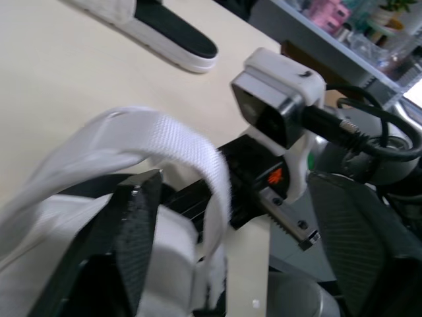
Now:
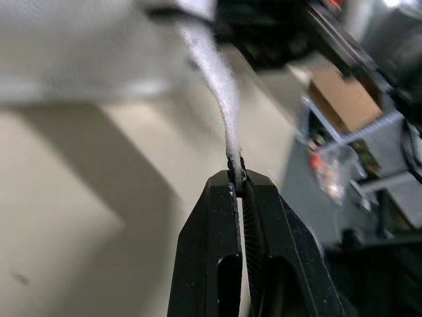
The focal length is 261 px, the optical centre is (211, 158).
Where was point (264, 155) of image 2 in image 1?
[257, 279]
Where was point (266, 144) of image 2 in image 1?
[256, 265]
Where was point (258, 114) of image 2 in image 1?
[242, 238]
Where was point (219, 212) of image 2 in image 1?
on the gripper
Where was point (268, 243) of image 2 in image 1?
on the gripper
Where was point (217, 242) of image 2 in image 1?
on the gripper
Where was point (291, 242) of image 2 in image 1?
on the gripper
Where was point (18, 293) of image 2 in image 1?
out of view
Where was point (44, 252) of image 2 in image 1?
out of view
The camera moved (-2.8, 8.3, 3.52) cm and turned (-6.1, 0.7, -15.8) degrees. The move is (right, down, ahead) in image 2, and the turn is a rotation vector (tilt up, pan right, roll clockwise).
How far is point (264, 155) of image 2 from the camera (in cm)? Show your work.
Match in image 1: (257, 279)
Lens distortion: small
Without the rotation = (257, 279) rotated by (6.1, -0.7, 15.8) degrees = (222, 254)
Parallax in y = 254 - 155 = 99 px
Pixels from centre = 254 - 158 = 96 px
Depth = (focal length · move down - pixels from centre · move ahead) / parallax = (261 · 8.3 - 96 · 3.52) / 99 = (2166.3 - 337.92) / 99 = 1828.38 / 99 = 18.5 cm
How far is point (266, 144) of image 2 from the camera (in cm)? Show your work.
Match in image 1: (256, 265)
Lens distortion: small
Without the rotation = (256, 265) rotated by (6.1, -0.7, 15.8) degrees = (225, 241)
Parallax in y = 241 - 144 = 97 px
Pixels from centre = 241 - 158 = 83 px
Depth = (focal length · move down - pixels from centre · move ahead) / parallax = (261 · 8.3 - 83 · 3.52) / 97 = (2166.3 - 292.16) / 97 = 1874.14 / 97 = 19.3 cm
